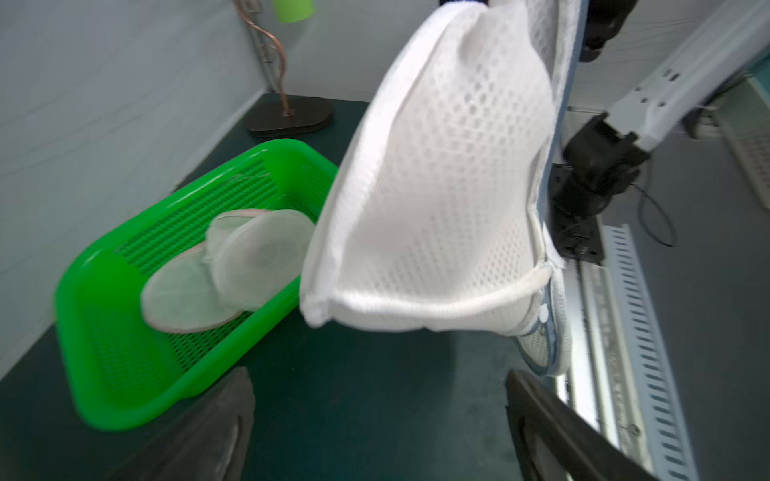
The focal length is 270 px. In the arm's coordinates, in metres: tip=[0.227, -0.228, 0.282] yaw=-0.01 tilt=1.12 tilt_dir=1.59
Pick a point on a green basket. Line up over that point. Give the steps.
Green basket: pixel (134, 368)
Going straight down, the gripper lands at: (395, 431)
Offset right in the picture ≈ -0.306 m
Offset up in the picture ≈ 0.056 m
Picture right, in the arm's axes = (cos(yaw), sin(yaw)) = (cos(-0.01), sin(-0.01)) = (1.000, -0.010)
Picture up, in the arm's axes = (-sin(yaw), cos(yaw)) = (0.010, 1.000)
Move = offset right · picture right + offset up · picture up = -0.306 · (1.000, -0.010) + 0.056 · (0.010, 1.000) = (-0.305, 0.059) m
Target = tip + move = (0.227, -0.228) + (-0.305, 0.059) = (-0.078, -0.169) m
Distance to move = √((-0.305)² + 0.059²) = 0.311 m
Lined up to begin with (within 0.02 m)? 0.311 ≥ 0.02, so no
